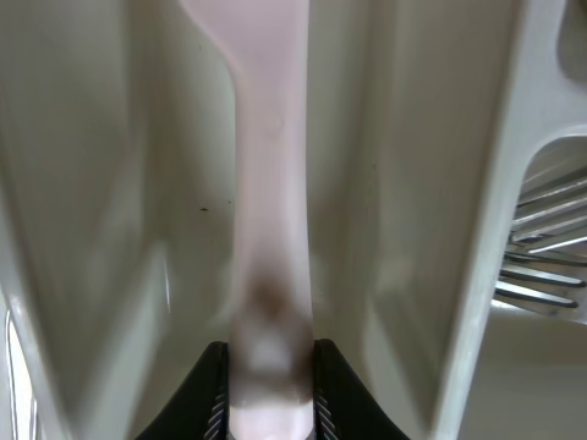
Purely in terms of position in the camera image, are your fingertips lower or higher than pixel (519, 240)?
lower
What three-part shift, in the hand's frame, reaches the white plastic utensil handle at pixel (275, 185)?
right 0 centimetres, up 4 centimetres and forward 1 centimetre
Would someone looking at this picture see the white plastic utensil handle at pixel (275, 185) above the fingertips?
yes
